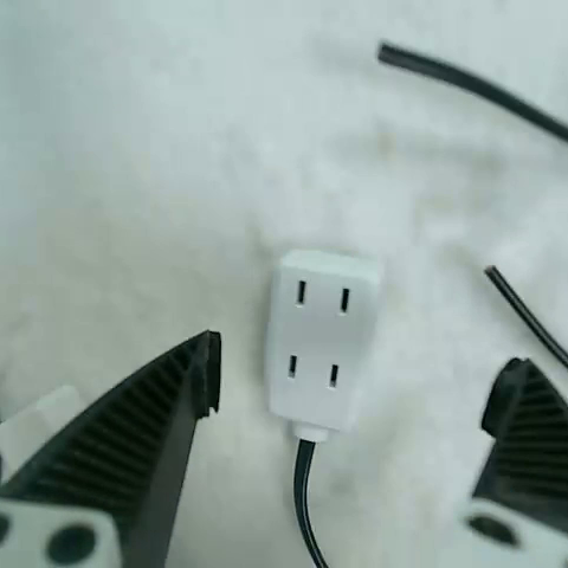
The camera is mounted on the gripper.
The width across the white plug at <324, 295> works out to 3 cm.
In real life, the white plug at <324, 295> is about 6 cm long.
